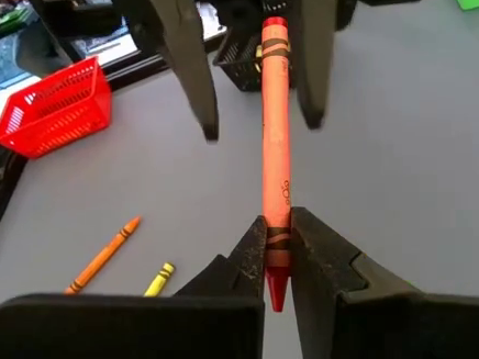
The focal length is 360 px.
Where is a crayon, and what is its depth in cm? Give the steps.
Position in the image: (275, 128)
Edge pixels: (274, 16), (277, 312)
Span in the image = √((277 − 274)² + (312 − 16)²) = 296 px
True span ≈ 8.7 cm
Distance from the camera = focal length × true span ÷ span in the image = 360 × 8.7 ÷ 296 = 10.6 cm
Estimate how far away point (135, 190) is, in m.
0.37
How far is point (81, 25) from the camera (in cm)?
17.2
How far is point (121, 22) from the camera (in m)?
0.18
